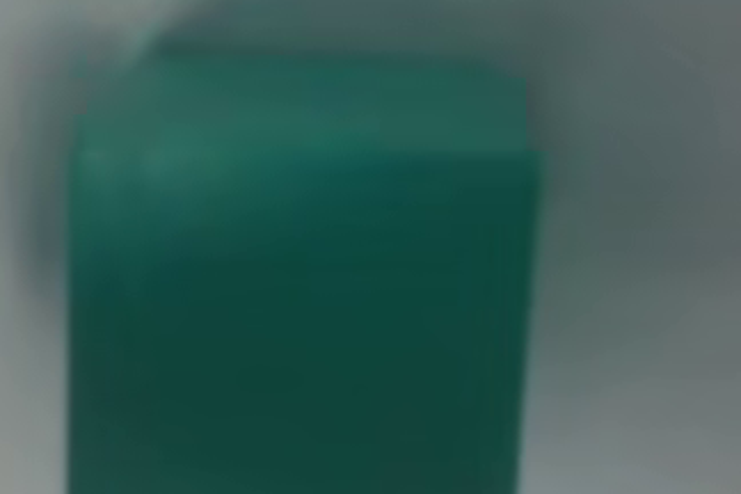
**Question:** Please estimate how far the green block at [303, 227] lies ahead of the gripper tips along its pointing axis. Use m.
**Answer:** 0.009 m

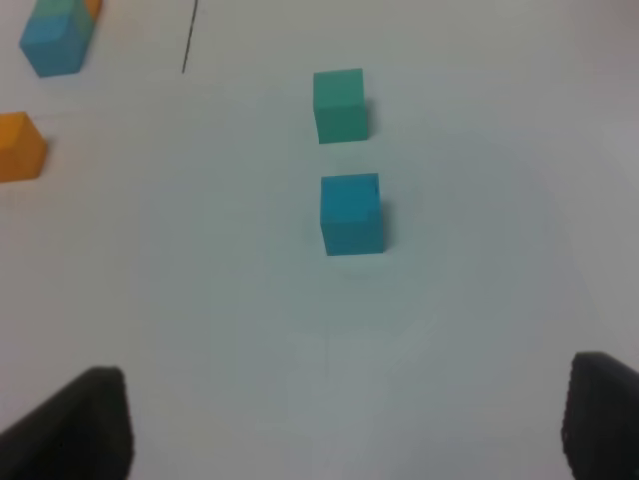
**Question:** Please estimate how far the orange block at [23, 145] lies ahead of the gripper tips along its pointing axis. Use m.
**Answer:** 0.344 m

